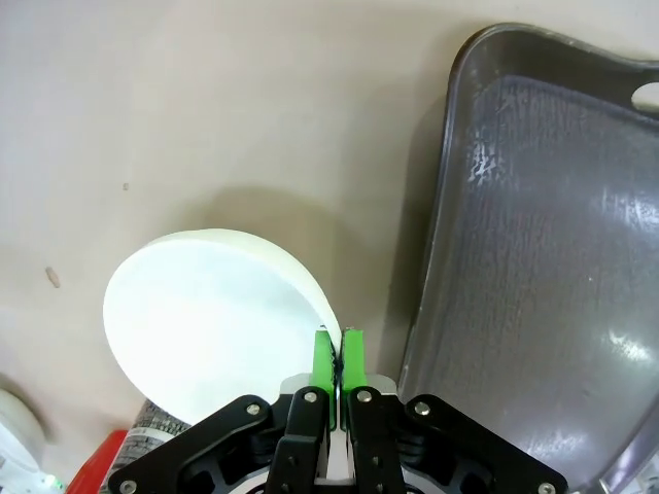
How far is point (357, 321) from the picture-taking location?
198mm

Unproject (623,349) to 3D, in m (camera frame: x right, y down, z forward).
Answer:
(0.198, 0.065, 0.197)

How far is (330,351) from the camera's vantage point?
0.13 meters

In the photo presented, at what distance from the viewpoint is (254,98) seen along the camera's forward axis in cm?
15.3

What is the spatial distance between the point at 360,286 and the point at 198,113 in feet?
0.38

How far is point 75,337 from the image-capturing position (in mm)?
222

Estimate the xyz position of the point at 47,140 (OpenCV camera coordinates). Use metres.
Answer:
(-0.166, -0.066, 0.163)

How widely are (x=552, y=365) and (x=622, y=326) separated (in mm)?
56

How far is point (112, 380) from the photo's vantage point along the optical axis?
0.779ft

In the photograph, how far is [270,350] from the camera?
0.16 metres

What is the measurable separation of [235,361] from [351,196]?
3.67 inches

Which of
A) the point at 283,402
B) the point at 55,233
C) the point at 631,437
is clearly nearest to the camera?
the point at 283,402

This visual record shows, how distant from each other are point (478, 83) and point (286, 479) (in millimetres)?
155

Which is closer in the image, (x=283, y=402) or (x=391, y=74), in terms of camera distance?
(x=283, y=402)

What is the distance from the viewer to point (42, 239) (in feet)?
0.62

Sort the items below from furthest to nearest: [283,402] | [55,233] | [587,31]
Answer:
[55,233], [587,31], [283,402]

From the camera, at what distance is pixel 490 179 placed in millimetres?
160

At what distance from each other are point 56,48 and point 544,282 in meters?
0.30

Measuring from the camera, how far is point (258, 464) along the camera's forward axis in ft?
0.31

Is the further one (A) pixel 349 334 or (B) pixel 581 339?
(B) pixel 581 339

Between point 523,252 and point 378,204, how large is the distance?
7.9cm

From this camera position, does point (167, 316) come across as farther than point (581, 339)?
No

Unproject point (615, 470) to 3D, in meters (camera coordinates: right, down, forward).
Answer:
(0.299, 0.230, 0.266)
